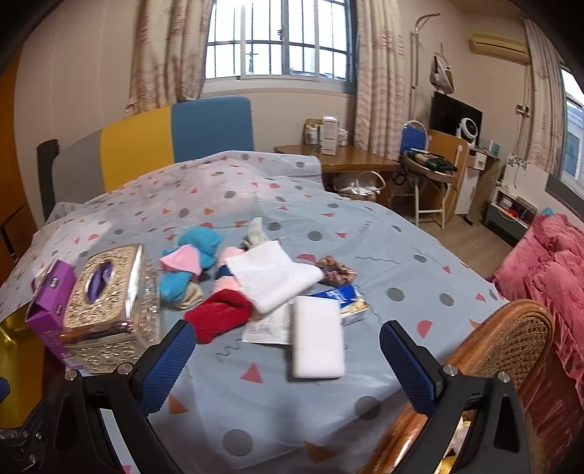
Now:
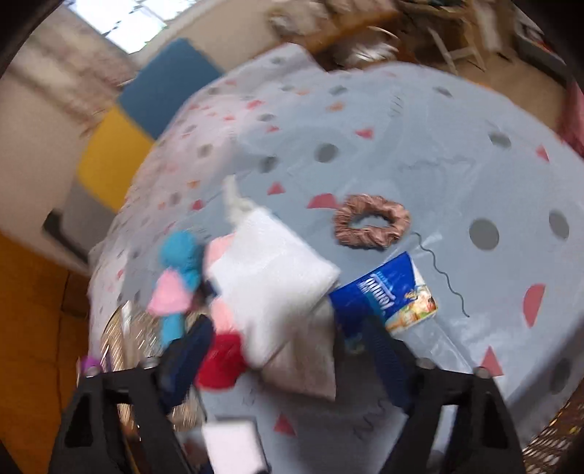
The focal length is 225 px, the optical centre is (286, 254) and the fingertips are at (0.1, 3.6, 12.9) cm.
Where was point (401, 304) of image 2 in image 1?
[349, 302]
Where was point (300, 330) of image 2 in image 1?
[290, 302]
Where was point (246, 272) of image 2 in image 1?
[257, 268]
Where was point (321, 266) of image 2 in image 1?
[310, 273]
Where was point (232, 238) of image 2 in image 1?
[248, 250]
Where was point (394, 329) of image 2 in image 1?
[345, 313]
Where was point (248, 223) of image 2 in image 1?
[265, 246]
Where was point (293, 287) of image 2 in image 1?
[289, 281]
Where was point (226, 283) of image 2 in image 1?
[239, 270]
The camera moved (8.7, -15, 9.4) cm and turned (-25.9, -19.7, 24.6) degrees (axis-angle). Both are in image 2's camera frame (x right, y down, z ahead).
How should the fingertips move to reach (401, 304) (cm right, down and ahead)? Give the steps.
Match in image 1: (349, 302)
Lens distortion: significant, but it mostly cancels in the depth
With the camera's turn undone = (349, 302) rotated by (25.9, 19.7, -24.6) degrees = (443, 142)
Shift in y = 142 − 304 = -162 px
Pixels from centre = 142 − 254 = -112 px
Depth = (focal length × move down − pixels from centre × move ahead) ÷ shift = (225 × (-15) − (-112) × 9.4) ÷ (-162) = (-3375 − (-1052.8)) ÷ (-162) = -2322.2 ÷ (-162) = 14.3 cm
Right of the camera ≈ 8.2 cm
Down from the camera ≈ 3.6 cm
From the fingertips = (right, down, depth) − fingertips = (8.2, 3.6, 14.3) − (0.1, 3.6, 12.9) = (8.1, 0.0, 1.4) cm
Between the fingers? no
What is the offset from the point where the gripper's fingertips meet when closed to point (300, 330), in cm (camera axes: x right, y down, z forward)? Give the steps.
Match in image 1: (290, 302)
Lens distortion: small
With the camera's turn undone = (290, 302) rotated by (25.9, 19.7, -24.6) degrees = (369, 176)
Shift in y = 176 − 330 = -154 px
Pixels from centre = 176 − 254 = -78 px
Depth = (focal length × move down − pixels from centre × move ahead) ÷ shift = (225 × (-15) − (-78) × 9.4) ÷ (-154) = (-3375 − (-733.2)) ÷ (-154) = -2641.8 ÷ (-154) = 17.2 cm
Right of the camera ≈ 1.1 cm
Down from the camera ≈ 6.0 cm
From the fingertips = (right, down, depth) − fingertips = (1.1, 6.0, 17.2) − (0.1, 3.6, 12.9) = (1.0, 2.4, 4.3) cm
Between the fingers? no
